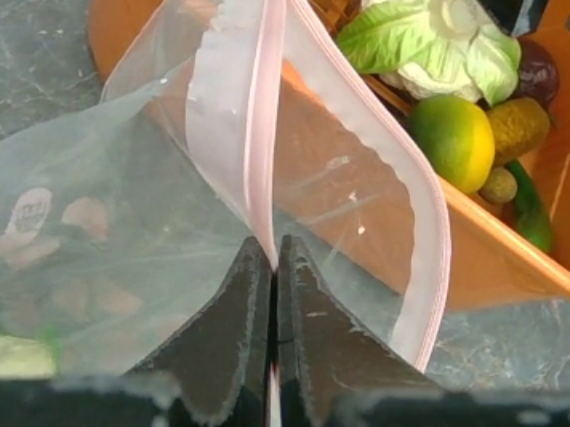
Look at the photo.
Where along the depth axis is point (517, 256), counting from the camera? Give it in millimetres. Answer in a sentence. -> Along the camera's viewing axis, point (517, 256) is 343 millimeters out.
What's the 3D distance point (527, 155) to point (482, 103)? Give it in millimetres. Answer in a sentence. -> A straight line from point (527, 155) to point (482, 103) would be 74 millimeters long.
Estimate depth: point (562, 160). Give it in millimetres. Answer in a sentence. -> The range from the camera to point (562, 160) is 531 millimeters.
